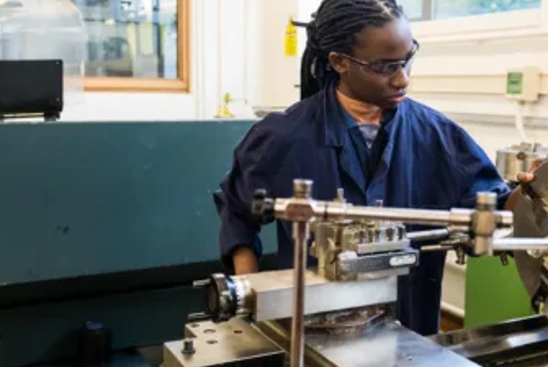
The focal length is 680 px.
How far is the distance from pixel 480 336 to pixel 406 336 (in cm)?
23

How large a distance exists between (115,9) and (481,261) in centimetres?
269

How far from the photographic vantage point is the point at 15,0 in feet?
12.1

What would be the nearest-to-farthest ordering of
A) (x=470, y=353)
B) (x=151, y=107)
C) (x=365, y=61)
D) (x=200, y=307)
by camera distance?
(x=470, y=353) < (x=365, y=61) < (x=200, y=307) < (x=151, y=107)

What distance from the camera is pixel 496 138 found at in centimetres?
268

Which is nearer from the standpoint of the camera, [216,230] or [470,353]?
[470,353]

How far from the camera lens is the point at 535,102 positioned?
2443mm

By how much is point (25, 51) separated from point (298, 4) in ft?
4.75

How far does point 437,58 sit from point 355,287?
2.31 meters

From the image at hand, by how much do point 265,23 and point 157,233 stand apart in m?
2.23

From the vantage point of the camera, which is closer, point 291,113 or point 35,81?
point 291,113

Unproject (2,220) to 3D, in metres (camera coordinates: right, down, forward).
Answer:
(-0.73, 0.10, 1.92)

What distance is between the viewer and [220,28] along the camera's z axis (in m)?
3.95

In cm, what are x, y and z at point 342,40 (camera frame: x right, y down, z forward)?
(15, -30, 143)

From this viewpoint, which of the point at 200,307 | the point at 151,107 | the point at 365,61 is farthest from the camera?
the point at 151,107

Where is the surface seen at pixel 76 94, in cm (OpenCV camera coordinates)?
(-101, -46, 359)

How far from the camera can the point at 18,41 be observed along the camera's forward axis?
12.0 feet

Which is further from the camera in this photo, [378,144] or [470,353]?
[378,144]

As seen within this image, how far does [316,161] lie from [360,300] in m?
0.57

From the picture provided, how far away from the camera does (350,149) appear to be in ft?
4.62

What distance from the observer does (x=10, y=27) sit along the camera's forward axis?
12.0 ft

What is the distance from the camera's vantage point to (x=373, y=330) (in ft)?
2.96

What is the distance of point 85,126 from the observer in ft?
6.49
